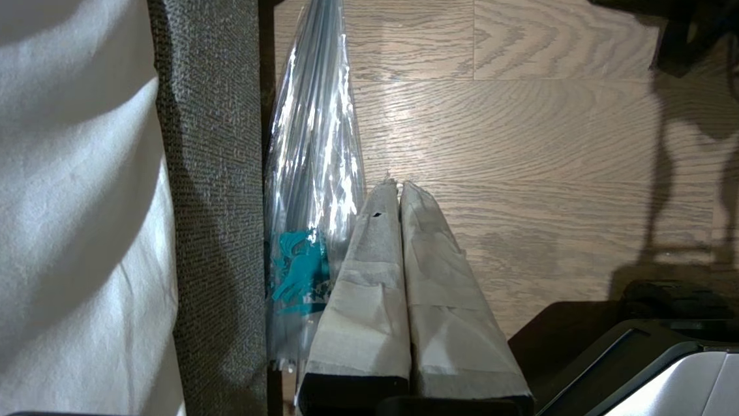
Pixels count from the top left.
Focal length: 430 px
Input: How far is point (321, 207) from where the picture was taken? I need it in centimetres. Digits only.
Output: 50.1
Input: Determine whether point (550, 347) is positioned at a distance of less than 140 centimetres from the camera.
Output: yes
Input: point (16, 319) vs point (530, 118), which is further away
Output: point (530, 118)
